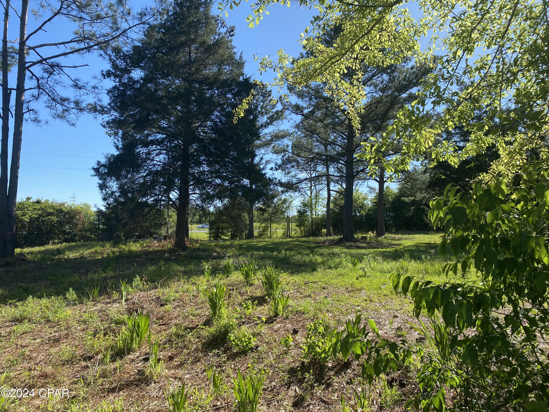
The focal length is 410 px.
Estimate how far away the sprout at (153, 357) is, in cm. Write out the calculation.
Edges: (150, 332), (148, 376)
Actual size ≈ 41.0 cm
Apparent size = √((150 − 148)² + (376 − 332)²) = 44 px
Distance from the camera = focal length × actual size ÷ apparent size = 410 × 41.0 ÷ 44 = 382.0 cm
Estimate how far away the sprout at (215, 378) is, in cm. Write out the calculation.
Edges: (211, 364), (219, 395)
Actual size ≈ 28.1 cm
Apparent size = √((219 − 211)² + (395 − 364)²) = 32 px
Distance from the camera = focal length × actual size ÷ apparent size = 410 × 28.1 ÷ 32 = 360.0 cm
